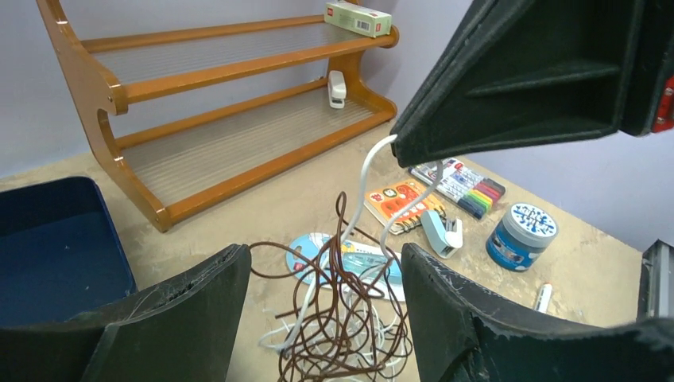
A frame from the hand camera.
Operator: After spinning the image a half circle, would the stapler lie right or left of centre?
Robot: left
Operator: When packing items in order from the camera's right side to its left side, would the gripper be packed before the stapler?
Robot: no
